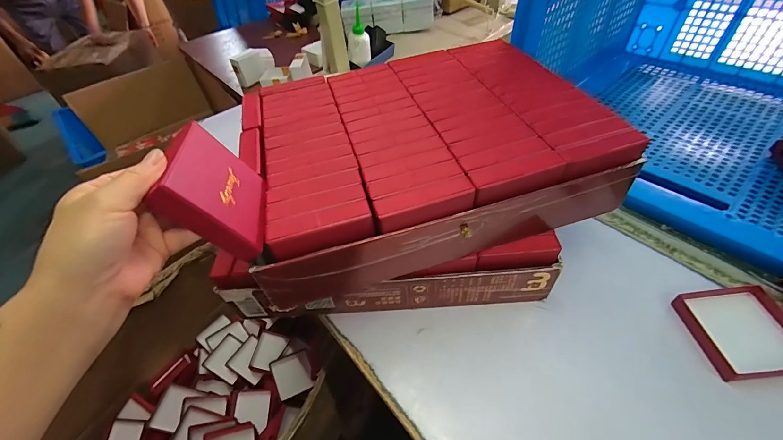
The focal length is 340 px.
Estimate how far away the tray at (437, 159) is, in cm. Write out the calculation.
Opposite edges: (249, 270), (644, 158)
Physical size ≈ 50.6 cm
Apparent size = √((644 − 249)² + (270 − 158)²) = 411 px
Distance = focal length × physical size ÷ apparent size = 340 × 50.6 ÷ 411 = 41.9 cm
